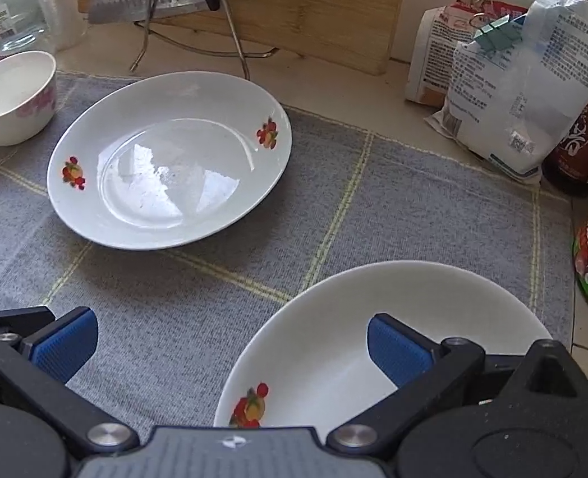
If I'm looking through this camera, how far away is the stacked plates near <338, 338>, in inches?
The depth is 8.6 in.
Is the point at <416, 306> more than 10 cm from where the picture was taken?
Yes
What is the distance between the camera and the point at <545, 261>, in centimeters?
Depth: 25.6 cm.
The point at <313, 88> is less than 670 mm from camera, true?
Yes
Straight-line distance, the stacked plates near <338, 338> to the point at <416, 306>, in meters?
Straight line: 0.045 m.
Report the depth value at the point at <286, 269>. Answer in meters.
It's 0.253 m away.
